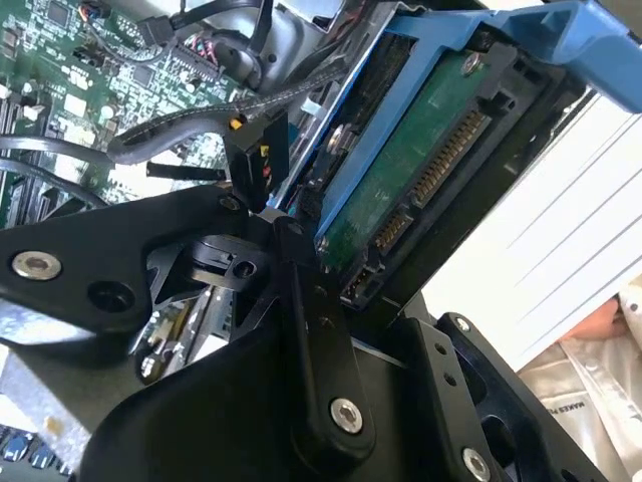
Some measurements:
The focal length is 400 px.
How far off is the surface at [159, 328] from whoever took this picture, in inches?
14.8 inches.

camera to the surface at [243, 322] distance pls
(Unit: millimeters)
101 millimeters.

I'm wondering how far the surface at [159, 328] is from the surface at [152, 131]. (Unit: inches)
11.8 inches.

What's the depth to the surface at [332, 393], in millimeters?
67 millimeters.

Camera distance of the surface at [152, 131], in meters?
0.117 meters.

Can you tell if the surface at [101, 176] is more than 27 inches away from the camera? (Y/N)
N.

